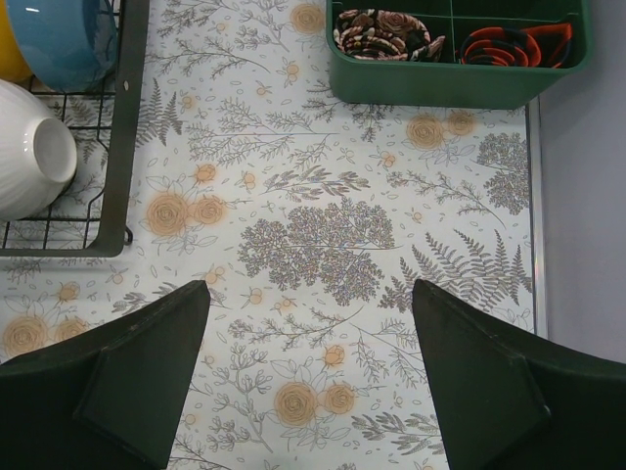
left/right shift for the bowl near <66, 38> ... left: 20.1 centimeters
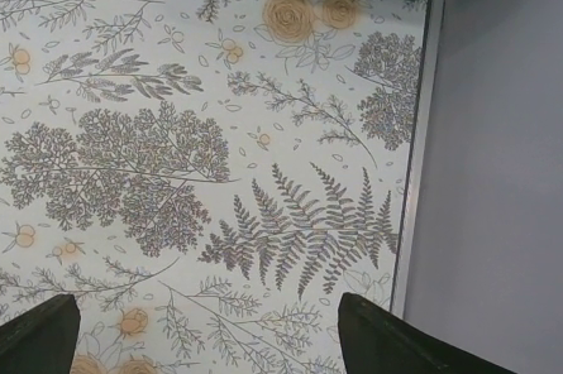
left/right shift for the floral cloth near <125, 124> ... left: 5.9 centimeters
